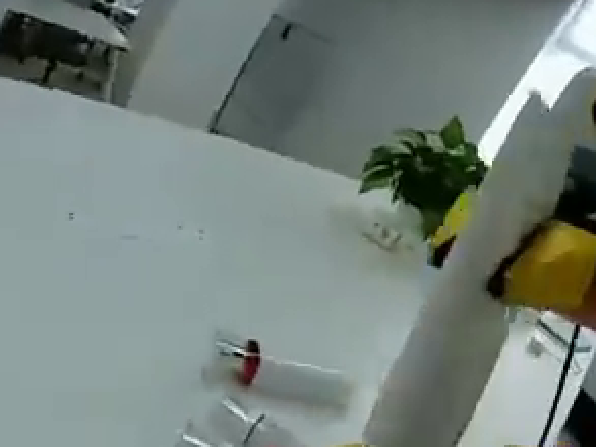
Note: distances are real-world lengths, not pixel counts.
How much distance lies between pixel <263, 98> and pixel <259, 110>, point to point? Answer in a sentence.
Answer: From pixel <263, 98> to pixel <259, 110> it is 0.11 meters.
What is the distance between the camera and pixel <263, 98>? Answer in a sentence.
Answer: In camera coordinates, pixel <263, 98> has a depth of 3.60 meters.
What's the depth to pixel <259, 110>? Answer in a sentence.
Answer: The picture puts pixel <259, 110> at a depth of 3.62 meters.
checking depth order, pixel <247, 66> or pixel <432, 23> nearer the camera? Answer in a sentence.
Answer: Between pixel <247, 66> and pixel <432, 23>, the lens is nearest to pixel <432, 23>.
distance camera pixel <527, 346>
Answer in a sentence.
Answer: The picture puts pixel <527, 346> at a depth of 0.94 meters.
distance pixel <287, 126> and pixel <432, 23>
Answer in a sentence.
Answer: The distance of pixel <287, 126> from pixel <432, 23> is about 1.36 meters.
